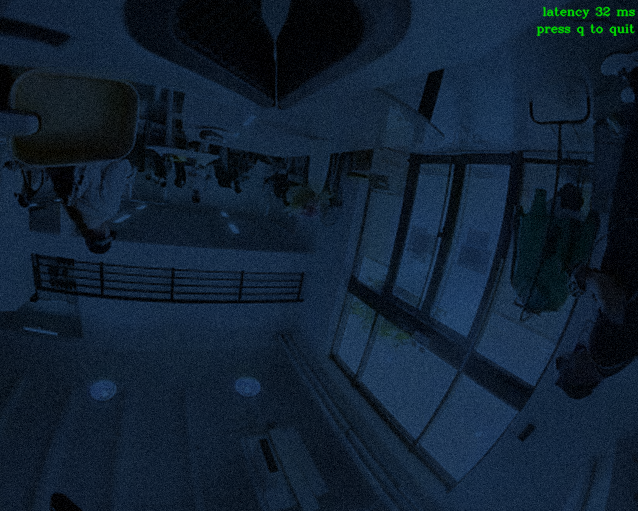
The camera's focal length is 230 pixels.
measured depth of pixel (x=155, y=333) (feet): 13.6
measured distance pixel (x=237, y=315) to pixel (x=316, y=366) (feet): 6.7
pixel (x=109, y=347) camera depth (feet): 12.2
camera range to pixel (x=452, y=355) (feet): 9.2
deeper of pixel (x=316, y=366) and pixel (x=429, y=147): pixel (x=316, y=366)
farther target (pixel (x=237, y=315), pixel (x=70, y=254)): pixel (x=237, y=315)
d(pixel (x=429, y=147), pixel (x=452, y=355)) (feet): 9.0
